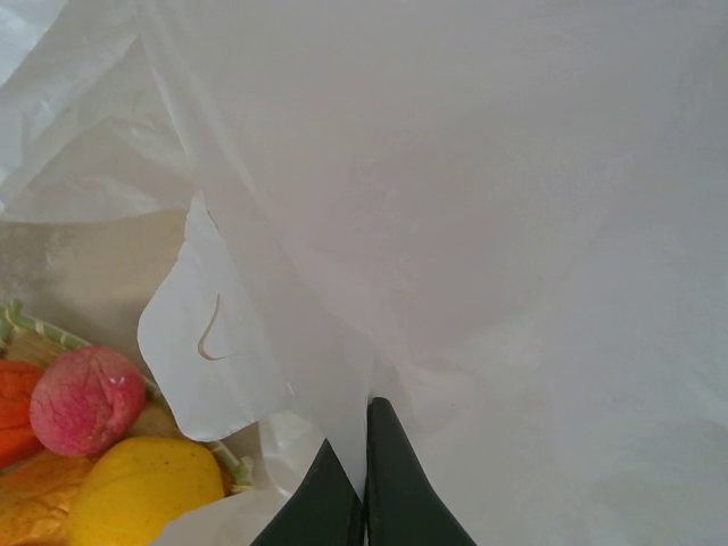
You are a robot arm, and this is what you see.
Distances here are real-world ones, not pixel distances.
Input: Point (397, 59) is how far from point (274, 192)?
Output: It comes to 0.110 m.
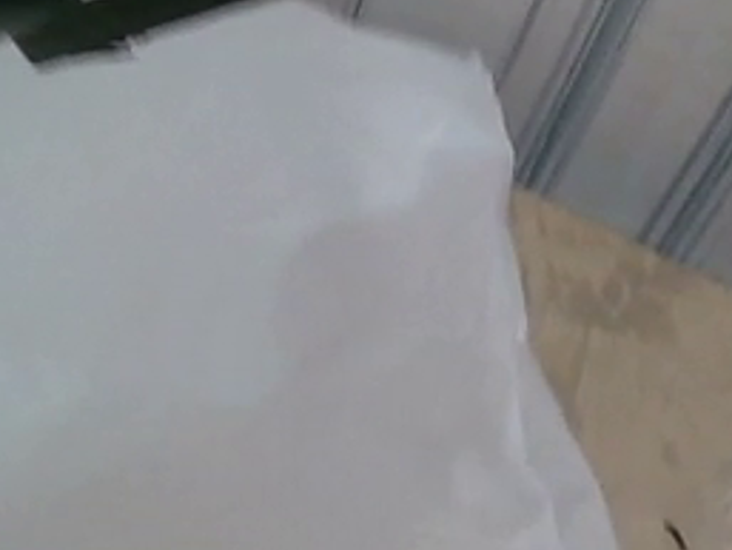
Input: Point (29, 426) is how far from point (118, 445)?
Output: It comes to 0.024 m.
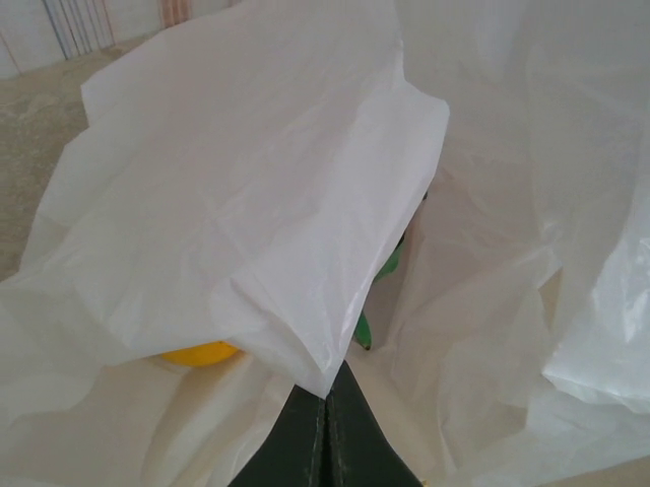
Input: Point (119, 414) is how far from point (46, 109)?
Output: It comes to 0.306 m.
